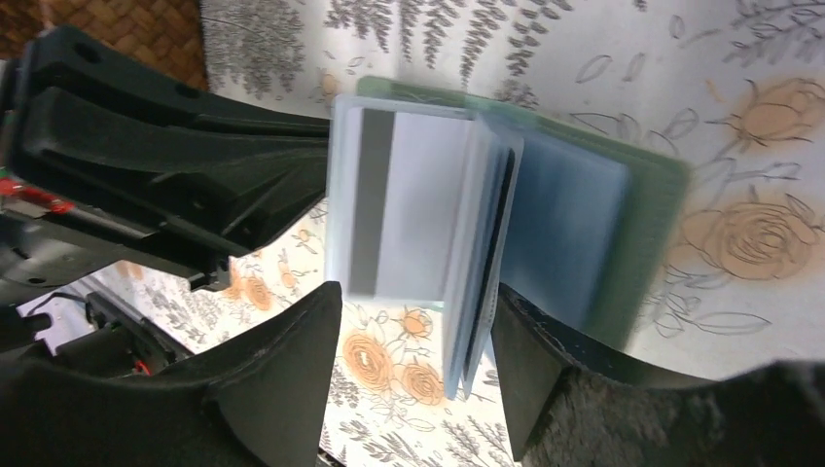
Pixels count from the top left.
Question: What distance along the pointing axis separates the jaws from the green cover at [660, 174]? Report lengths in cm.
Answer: 3 cm.

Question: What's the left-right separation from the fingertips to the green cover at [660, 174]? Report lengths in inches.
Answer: Right 3 in.

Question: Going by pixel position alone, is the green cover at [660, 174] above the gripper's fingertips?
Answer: Yes.

